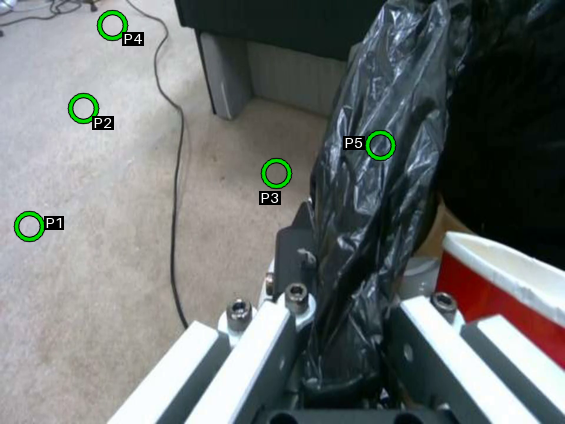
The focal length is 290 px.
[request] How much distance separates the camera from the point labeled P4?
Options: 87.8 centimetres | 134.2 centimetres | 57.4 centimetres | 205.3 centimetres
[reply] 134.2 centimetres
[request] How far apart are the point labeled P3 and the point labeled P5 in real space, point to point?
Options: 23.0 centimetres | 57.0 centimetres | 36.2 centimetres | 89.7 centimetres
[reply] 57.0 centimetres
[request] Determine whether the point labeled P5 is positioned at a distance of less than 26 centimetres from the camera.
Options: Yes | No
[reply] Yes
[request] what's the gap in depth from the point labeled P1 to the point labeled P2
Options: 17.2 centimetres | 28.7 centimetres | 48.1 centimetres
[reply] 28.7 centimetres
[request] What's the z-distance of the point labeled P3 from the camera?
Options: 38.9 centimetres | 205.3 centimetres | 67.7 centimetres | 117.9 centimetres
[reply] 67.7 centimetres
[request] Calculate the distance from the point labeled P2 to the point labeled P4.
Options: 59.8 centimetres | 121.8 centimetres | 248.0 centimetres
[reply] 59.8 centimetres
